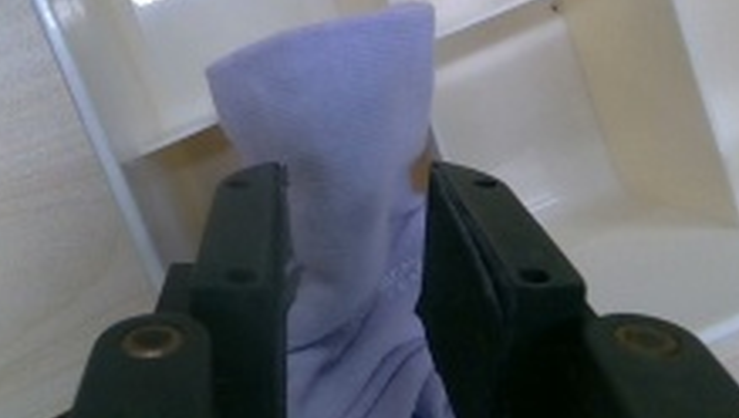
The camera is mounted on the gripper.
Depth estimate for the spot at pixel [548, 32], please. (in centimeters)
About 20.1 cm.
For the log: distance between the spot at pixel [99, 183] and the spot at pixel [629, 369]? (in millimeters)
Around 147 mm, point to point.
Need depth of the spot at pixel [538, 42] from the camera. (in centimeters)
20.1 cm, roughly.
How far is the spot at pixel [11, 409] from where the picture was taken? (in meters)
Roughly 0.185 m.
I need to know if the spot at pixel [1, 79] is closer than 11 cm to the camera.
No.
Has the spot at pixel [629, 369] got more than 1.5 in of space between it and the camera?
Yes.
